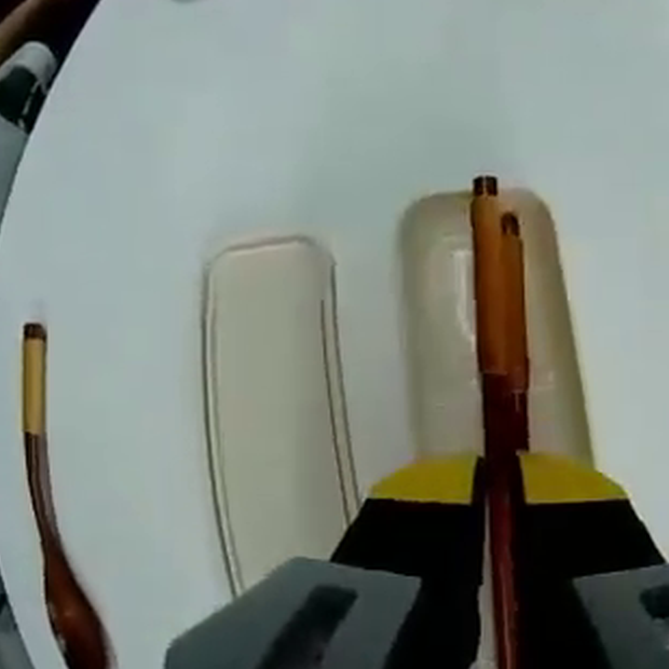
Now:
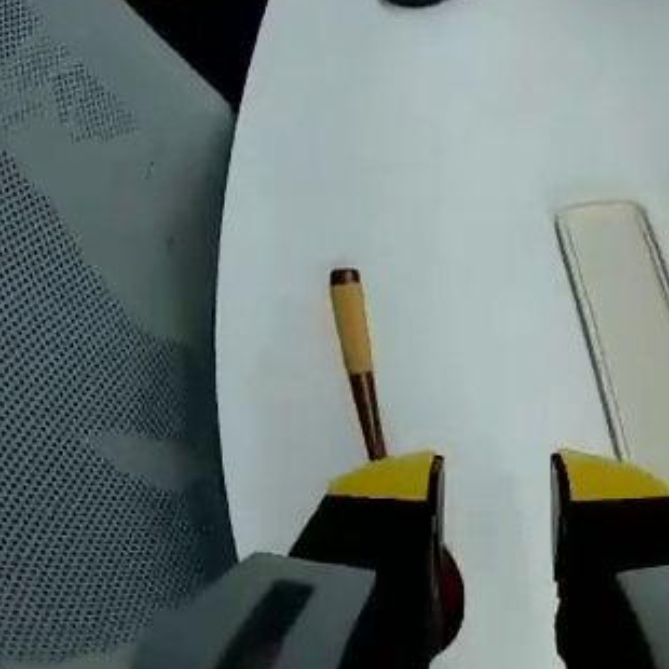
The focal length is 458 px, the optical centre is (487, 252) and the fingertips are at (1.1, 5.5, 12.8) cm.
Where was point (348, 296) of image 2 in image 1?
[29, 352]
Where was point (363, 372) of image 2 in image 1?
[35, 432]
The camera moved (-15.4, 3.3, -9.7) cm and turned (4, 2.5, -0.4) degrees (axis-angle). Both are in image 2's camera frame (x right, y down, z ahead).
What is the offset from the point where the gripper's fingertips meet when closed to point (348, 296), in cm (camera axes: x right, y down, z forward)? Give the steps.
Match in image 1: (29, 352)
Lens distortion: too large to triangulate
Estimated depth ≈ 21.2 cm
Right of the camera ≈ -6.7 cm
Down from the camera ≈ 2.2 cm
Offset = (right, down, depth) - fingertips = (-6.7, 2.2, 21.2) - (1.1, 5.5, 12.8) = (-7.8, -3.3, 8.4) cm
Would the fingertips close on that exact spot? no
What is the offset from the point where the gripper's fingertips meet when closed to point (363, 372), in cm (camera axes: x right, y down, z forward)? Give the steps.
Match in image 1: (35, 432)
Lens distortion: too large to triangulate
Estimated depth ≈ 19.6 cm
Right of the camera ≈ -5.6 cm
Down from the camera ≈ 5.4 cm
Offset = (right, down, depth) - fingertips = (-5.6, 5.4, 19.6) - (1.1, 5.5, 12.8) = (-6.7, -0.1, 6.8) cm
Would the fingertips close on that exact spot? no
